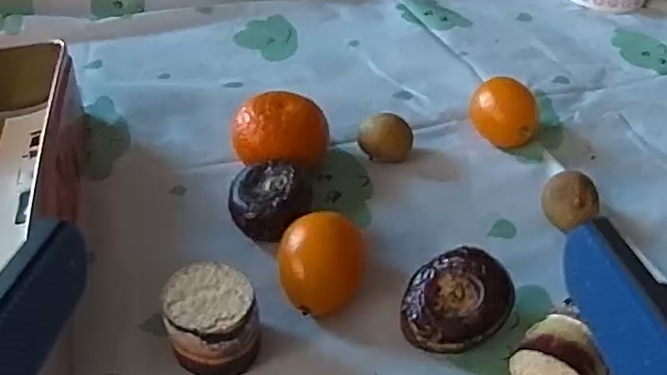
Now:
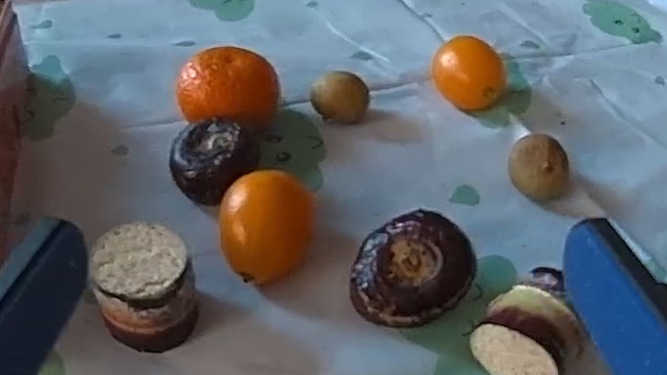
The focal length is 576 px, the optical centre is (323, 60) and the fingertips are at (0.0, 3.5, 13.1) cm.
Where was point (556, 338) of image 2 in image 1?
[586, 361]
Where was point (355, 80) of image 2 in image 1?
[399, 122]
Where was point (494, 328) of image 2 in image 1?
[530, 353]
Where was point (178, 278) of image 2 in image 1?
[245, 314]
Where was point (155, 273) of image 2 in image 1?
[225, 310]
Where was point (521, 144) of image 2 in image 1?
[555, 181]
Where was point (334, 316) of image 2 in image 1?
[385, 344]
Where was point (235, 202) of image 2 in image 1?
[294, 241]
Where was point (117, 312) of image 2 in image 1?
[189, 345]
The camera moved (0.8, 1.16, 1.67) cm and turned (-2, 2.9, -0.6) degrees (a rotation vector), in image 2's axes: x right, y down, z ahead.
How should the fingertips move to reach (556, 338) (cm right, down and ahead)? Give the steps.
Same point in image 1: (586, 361)
Lens distortion: too large to triangulate
Estimated depth ≈ 13.9 cm
Right of the camera ≈ 6.6 cm
Down from the camera ≈ 7.8 cm
From the fingertips = (right, down, depth) − fingertips = (6.6, 7.8, 13.9) − (0.0, 3.5, 13.1) = (6.6, 4.3, 0.8) cm
Between the fingers? no
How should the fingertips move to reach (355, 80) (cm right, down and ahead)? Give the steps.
Same point in image 1: (399, 122)
Lens distortion: small
With the camera's turn undone = (399, 122) rotated by (2, -2.9, 0.6) degrees = (369, 102)
Shift in y = 102 − 80 = 22 px
Pixels from centre = 102 − 60 = 42 px
Depth = (focal length × move down − pixels from centre × move ahead) ÷ shift = (576 × 1.16 − 42 × 1.67) ÷ 22 = (668.16 − 70.14) ÷ 22 = 598.02 ÷ 22 = 27.2 cm
Right of the camera = (x − centre x) × depth ÷ focal length = (355 − 323) × 27.2 ÷ 576 = 1.5 cm
Down from the camera = (y − centre y) × depth ÷ focal length = (80 − 60) × 27.2 ÷ 576 = 0.9 cm
From the fingertips = (right, down, depth) − fingertips = (1.5, 0.9, 27.2) − (0.0, 3.5, 13.1) = (1.5, -2.6, 14.1) cm
Between the fingers? no
